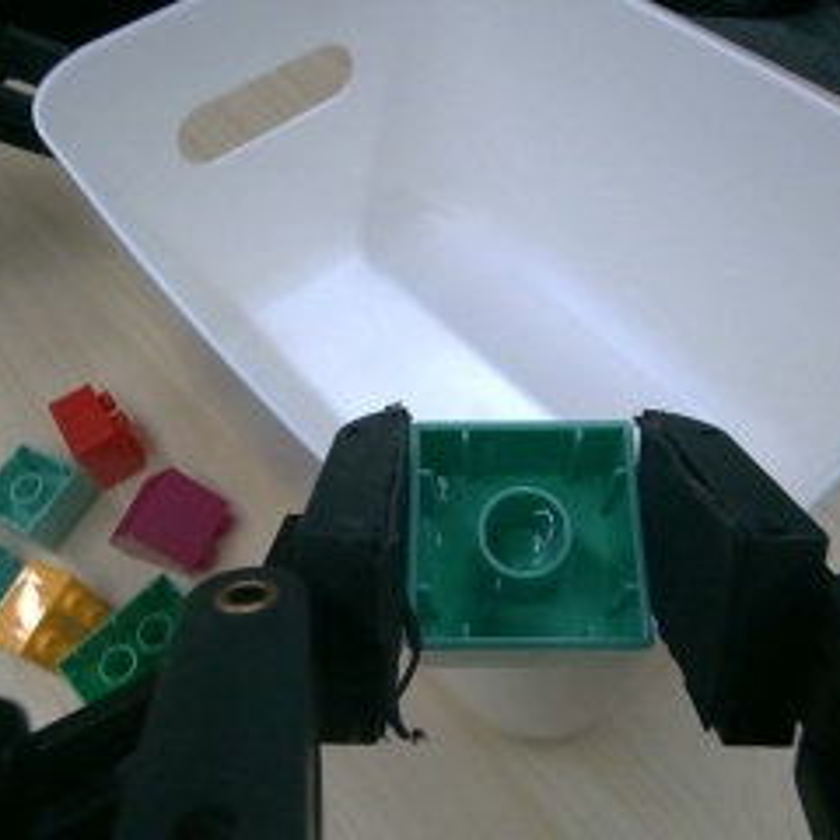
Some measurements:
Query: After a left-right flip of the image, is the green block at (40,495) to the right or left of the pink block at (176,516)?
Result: Right.
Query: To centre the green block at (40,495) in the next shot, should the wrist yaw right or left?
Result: Left.
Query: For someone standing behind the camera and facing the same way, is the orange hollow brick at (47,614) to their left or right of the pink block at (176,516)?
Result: Left.
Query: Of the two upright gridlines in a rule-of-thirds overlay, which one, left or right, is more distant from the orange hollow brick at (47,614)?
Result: Right.
